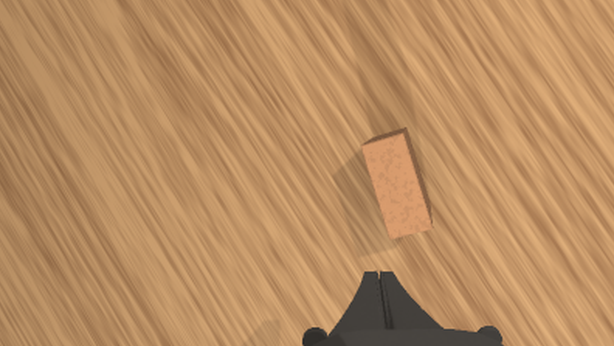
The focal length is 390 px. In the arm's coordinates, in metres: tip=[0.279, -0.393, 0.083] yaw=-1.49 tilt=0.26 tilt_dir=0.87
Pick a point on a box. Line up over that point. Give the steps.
Box: at (397, 183)
Spot straight below the gripper: (398, 194)
Error right in the image ~ -0.001 m
Error up in the image ~ 0.006 m
Image right, in the arm's axes = (cos(yaw), sin(yaw)) = (cos(-1.49), sin(-1.49)) = (0.081, -0.997)
Image up, in the arm's axes = (-sin(yaw), cos(yaw)) = (0.997, 0.081)
Move = error right * image right + error up * image up = -0.001 * (0.081, -0.997) + 0.006 * (0.997, 0.081) = (0.006, 0.001) m
Target = tip + move = (0.279, -0.393) + (0.006, 0.001) = (0.285, -0.392) m
Length of the move = sqrt(0.006**2 + 0.001**2) = 0.006 m
Lined up already (within 0.02 m)? 0.006 < 0.02, so yes
